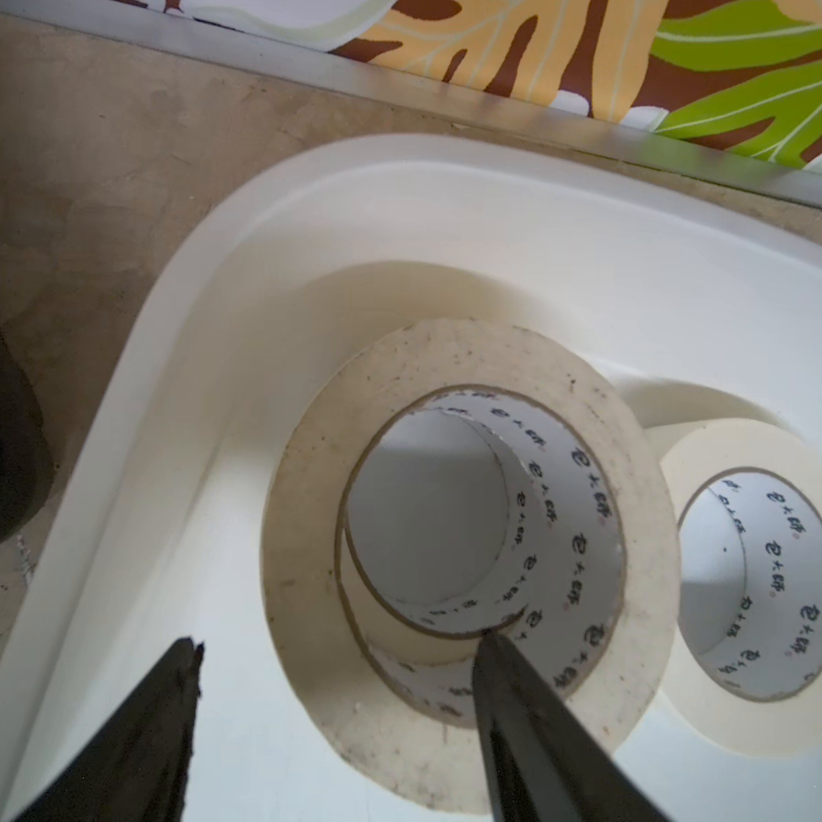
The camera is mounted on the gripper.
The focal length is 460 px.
Which side of the image, right or left, is farther from the single roll at (741, 444)?
left
Could a small leftward step, from the camera's view, help line the gripper up with the single roll at (741, 444)?
no
